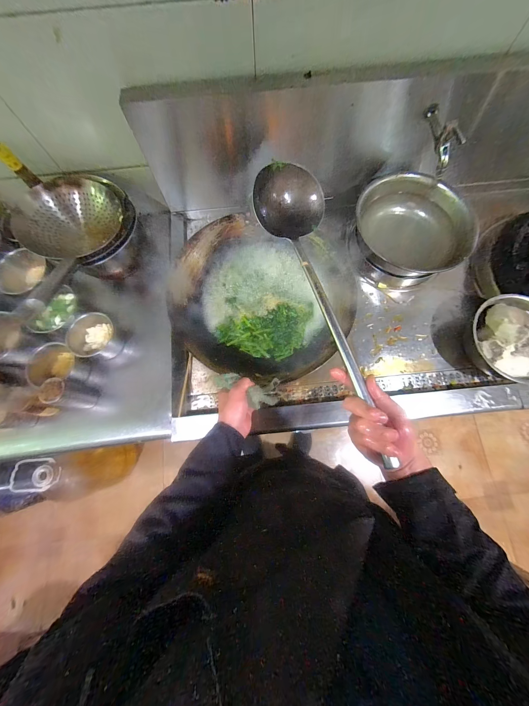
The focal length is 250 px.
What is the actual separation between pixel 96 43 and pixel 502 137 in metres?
1.412

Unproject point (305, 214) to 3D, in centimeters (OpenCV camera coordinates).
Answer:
(7.3, -24.5, 43.5)

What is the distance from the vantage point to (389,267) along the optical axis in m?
0.762

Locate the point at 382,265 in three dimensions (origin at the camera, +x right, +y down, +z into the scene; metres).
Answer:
(0.366, -0.273, 0.765)

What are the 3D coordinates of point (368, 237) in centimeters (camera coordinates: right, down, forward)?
(33.7, -37.6, 79.8)

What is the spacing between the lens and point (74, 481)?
973mm

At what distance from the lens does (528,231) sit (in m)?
0.721

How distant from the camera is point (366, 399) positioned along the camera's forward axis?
35.3cm

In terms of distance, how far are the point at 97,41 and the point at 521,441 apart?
7.633 feet

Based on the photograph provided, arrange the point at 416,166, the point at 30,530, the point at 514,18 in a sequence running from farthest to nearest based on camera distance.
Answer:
the point at 30,530 → the point at 416,166 → the point at 514,18

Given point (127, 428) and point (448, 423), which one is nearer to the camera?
point (127, 428)

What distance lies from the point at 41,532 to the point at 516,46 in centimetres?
283.4

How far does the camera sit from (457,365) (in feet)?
2.403

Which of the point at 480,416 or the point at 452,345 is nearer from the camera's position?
the point at 452,345

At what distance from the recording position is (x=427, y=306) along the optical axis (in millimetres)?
779

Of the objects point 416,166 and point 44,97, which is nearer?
point 44,97

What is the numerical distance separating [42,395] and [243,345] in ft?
1.686

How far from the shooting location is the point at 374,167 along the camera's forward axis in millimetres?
883

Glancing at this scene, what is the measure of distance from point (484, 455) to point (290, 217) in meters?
1.681

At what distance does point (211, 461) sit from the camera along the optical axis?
40.6 centimetres

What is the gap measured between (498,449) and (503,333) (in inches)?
44.54

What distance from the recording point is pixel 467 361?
72.9 centimetres

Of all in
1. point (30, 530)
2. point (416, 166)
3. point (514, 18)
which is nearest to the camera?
point (514, 18)
